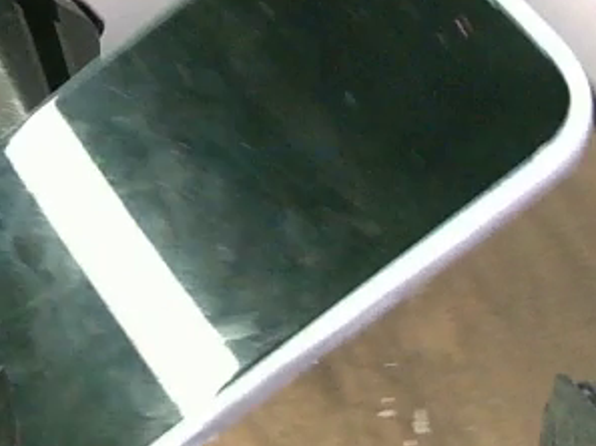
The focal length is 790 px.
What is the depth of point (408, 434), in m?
0.450
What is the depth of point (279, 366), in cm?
13.4
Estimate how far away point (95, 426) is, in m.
0.139
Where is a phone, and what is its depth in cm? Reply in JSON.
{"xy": [249, 177], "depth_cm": 14.5}
